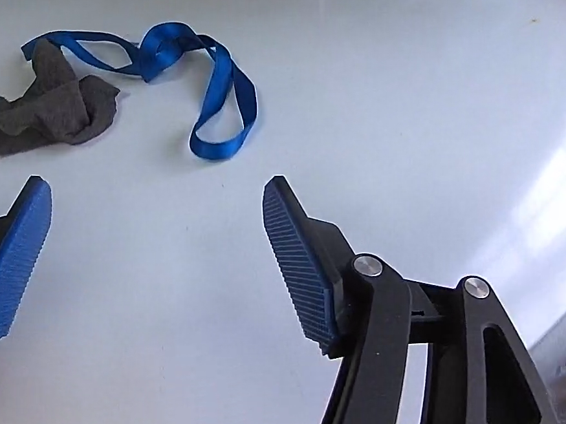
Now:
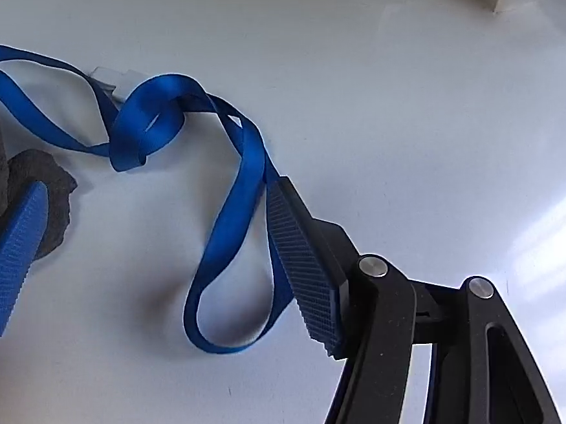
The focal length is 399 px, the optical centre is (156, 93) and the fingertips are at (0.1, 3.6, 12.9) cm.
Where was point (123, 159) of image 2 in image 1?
[147, 68]
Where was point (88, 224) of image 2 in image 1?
[128, 112]
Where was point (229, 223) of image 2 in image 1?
[211, 96]
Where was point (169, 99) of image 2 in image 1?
[172, 38]
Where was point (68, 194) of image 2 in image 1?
[115, 94]
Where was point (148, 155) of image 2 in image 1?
[163, 69]
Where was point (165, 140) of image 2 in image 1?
[172, 61]
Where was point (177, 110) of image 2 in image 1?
[178, 47]
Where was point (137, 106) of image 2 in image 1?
[151, 36]
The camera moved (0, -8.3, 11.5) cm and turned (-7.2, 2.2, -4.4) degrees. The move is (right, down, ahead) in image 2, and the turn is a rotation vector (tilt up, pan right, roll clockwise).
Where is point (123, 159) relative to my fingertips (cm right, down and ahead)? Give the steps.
Same point in image 1: (147, 68)
Lens distortion: small
With the camera's turn undone = (147, 68) rotated by (7.2, -2.2, 4.4) degrees = (135, 16)
Shift in y = 16 - 159 = -143 px
Pixels from centre = 16 - 93 = -77 px
Depth = (focal length * move down - pixels from centre * move ahead) / shift = (399 * (-8.3) - (-77) * 11.5) / (-143) = (-3311.7 - (-885.5)) / (-143) = -2426.2 / (-143) = 17.0 cm
Right of the camera = (x - centre x) * depth / focal length = (123 - 156) * 17.0 / 399 = -1.4 cm
Down from the camera = (y - centre y) * depth / focal length = (159 - 93) * 17.0 / 399 = 2.8 cm
From the fingertips = (right, down, depth) - fingertips = (-1.4, 2.8, 17.0) - (0.1, 3.6, 12.9) = (-1.5, -0.8, 4.1) cm
Between the fingers? no
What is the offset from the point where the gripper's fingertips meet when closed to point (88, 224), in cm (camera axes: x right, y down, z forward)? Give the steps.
Same point in image 1: (128, 112)
Lens distortion: small
With the camera's turn undone = (128, 112) rotated by (7.2, -2.2, 4.4) degrees = (113, 59)
Shift in y = 59 - 224 = -165 px
Pixels from centre = 59 - 93 = -34 px
Depth = (focal length * move down - pixels from centre * move ahead) / shift = (399 * (-8.3) - (-34) * 11.5) / (-165) = (-3311.7 - (-391)) / (-165) = -2920.7 / (-165) = 17.7 cm
Right of the camera ~ -3.2 cm
Down from the camera ~ 6.1 cm
From the fingertips = (right, down, depth) - fingertips = (-3.2, 6.1, 17.7) - (0.1, 3.6, 12.9) = (-3.3, 2.5, 4.8) cm
Between the fingers? no
